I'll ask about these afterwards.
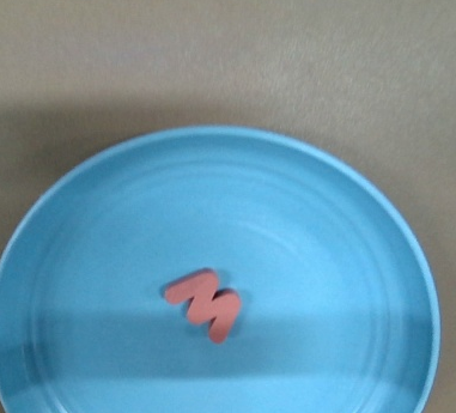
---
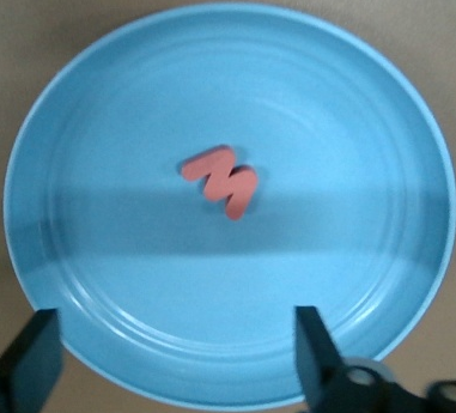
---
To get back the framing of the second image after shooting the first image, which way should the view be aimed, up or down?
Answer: down
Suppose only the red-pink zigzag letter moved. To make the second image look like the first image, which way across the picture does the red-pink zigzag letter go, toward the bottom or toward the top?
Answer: toward the bottom
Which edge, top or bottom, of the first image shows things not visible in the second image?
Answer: top
